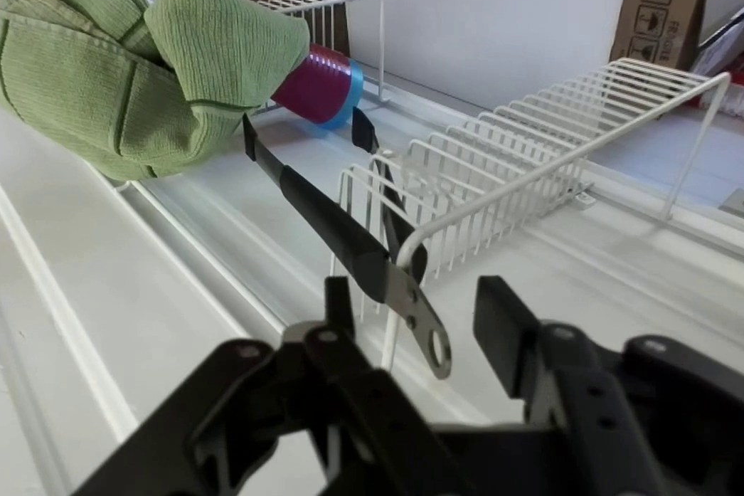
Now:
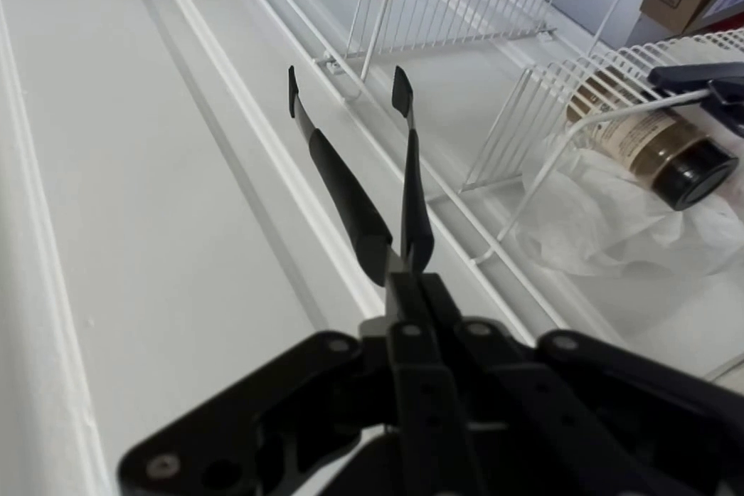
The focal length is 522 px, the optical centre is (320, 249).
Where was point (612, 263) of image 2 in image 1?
out of view
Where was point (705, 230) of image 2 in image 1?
out of view
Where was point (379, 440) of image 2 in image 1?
on the gripper
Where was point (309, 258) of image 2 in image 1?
out of view
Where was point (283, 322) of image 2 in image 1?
out of view
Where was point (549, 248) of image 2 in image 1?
out of view
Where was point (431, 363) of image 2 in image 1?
on the gripper
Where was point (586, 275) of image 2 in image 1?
out of view
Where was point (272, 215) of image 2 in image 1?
out of view
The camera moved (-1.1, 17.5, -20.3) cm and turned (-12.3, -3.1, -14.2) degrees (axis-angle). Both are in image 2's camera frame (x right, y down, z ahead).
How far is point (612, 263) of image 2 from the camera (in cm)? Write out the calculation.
Same point in image 1: out of view, so can't triangulate
Depth by eye ≈ 34.7 cm
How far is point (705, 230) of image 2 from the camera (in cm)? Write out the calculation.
Same point in image 1: out of view, so can't triangulate
Depth by eye ≈ 34.5 cm
